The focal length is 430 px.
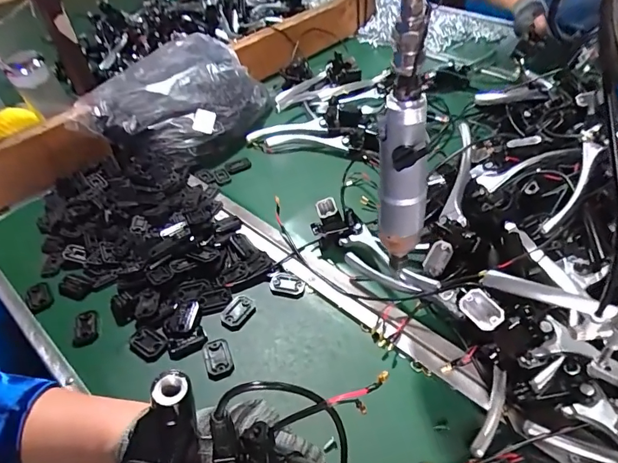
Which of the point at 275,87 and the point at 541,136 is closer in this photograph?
the point at 541,136

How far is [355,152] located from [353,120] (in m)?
0.067

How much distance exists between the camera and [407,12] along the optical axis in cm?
27.1

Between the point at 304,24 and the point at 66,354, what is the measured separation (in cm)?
78.1

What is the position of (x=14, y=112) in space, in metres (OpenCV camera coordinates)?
(-0.499, -0.201, 0.734)

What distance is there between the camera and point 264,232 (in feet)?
1.941

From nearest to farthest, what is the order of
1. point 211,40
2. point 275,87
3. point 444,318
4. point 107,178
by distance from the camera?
point 444,318 → point 107,178 → point 211,40 → point 275,87

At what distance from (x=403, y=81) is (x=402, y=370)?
0.942 feet

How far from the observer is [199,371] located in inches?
18.21

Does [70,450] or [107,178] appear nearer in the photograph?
[70,450]

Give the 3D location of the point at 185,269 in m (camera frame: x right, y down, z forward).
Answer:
(-0.155, 0.048, 0.542)

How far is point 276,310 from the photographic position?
0.510 metres

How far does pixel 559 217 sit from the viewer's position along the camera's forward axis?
460mm

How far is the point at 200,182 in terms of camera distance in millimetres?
677

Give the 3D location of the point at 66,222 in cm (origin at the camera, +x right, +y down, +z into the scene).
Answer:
(-34.5, -1.3, 61.7)

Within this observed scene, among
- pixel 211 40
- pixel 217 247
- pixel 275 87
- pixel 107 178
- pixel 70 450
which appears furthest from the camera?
pixel 275 87

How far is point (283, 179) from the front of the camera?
728mm

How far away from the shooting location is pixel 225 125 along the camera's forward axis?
28.50 inches

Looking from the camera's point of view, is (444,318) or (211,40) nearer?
(444,318)

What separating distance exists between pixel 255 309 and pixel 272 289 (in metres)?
0.033

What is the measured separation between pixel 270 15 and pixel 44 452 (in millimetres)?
1111

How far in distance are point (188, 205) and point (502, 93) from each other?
532 millimetres

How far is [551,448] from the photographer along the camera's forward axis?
0.376 meters
